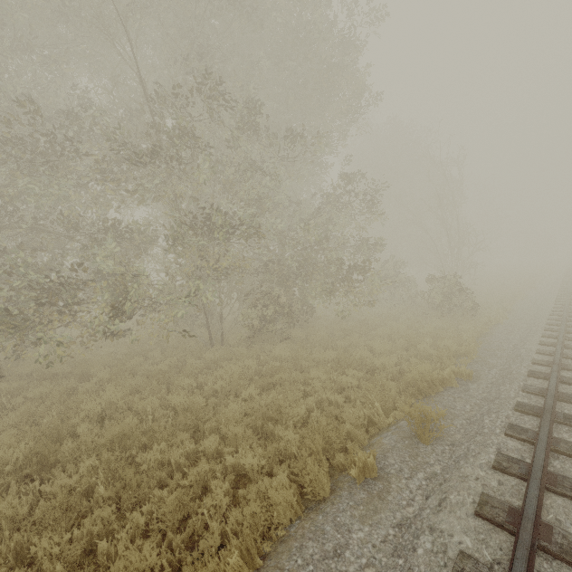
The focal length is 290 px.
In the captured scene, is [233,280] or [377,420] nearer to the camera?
[377,420]

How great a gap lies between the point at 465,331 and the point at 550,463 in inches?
341

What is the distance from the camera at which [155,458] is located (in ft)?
16.5

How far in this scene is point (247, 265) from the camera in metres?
9.55

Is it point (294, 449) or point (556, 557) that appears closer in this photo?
point (556, 557)

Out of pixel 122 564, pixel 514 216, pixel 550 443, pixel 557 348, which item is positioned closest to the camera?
pixel 122 564

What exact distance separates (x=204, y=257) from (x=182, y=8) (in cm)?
858

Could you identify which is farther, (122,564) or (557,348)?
(557,348)

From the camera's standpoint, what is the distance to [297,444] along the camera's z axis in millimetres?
5336

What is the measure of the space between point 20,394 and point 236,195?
30.1ft

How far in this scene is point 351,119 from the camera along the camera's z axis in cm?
1332

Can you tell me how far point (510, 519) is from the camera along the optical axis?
128 inches

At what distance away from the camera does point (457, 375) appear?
7341 millimetres

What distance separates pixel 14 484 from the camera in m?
4.72

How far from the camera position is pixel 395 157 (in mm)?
28468

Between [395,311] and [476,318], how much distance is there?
3.81 metres

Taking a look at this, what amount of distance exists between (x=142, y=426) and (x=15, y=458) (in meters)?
2.03

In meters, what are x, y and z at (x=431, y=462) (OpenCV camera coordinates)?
(2.26, 2.74, 4.49)

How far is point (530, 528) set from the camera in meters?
2.99

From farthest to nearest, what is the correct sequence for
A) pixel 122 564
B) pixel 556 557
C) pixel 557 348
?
pixel 557 348, pixel 122 564, pixel 556 557
